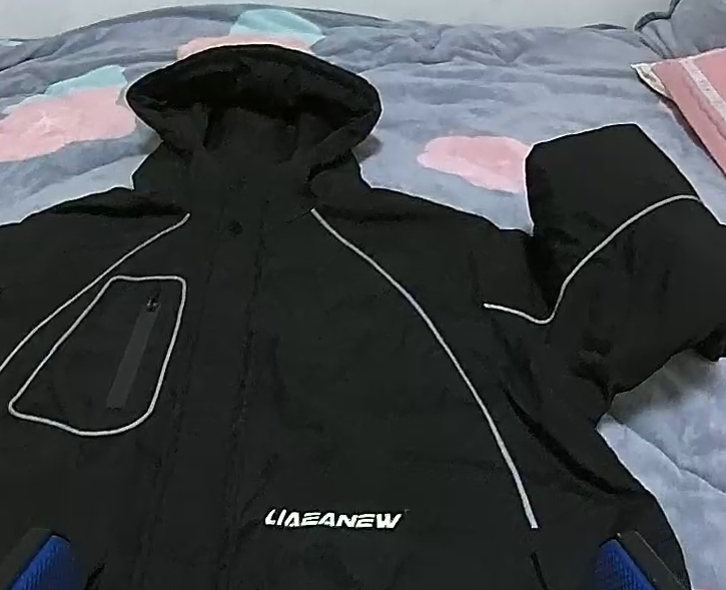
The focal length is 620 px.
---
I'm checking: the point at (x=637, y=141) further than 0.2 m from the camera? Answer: Yes.
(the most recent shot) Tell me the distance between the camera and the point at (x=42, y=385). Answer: 0.39 m.
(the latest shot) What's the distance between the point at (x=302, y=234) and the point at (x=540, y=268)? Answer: 0.20 m.
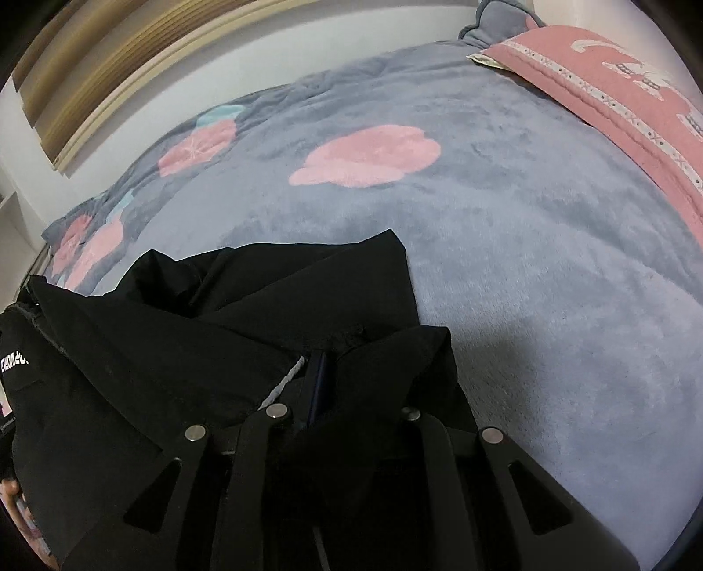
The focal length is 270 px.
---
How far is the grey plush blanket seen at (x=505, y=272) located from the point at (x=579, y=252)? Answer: 0.07 m.
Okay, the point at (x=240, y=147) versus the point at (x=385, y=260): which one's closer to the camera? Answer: The point at (x=385, y=260).
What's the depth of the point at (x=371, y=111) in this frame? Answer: 0.32 m.
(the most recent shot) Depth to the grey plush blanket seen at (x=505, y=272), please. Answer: 0.15 m.
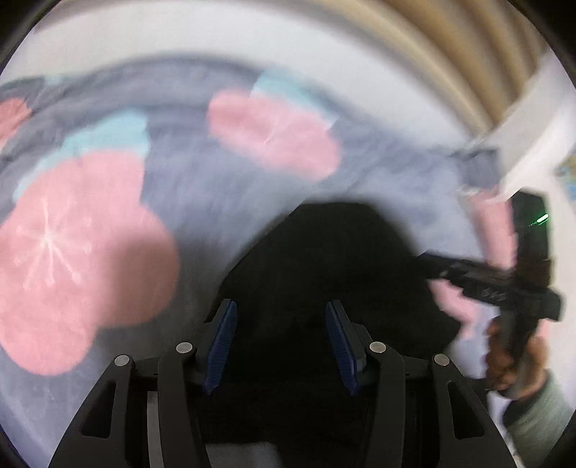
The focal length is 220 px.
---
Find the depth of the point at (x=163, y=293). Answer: 0.15 m.
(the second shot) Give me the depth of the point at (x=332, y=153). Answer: 0.28 m.
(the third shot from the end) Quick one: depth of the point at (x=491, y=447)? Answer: 0.36 m.
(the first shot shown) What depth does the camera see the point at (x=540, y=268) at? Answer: 0.48 m.
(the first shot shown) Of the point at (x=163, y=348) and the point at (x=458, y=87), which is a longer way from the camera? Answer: The point at (x=458, y=87).
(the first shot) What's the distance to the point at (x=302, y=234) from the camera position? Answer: 0.54 m.
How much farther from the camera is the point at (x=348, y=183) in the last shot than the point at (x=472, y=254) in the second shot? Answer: 0.15 m.
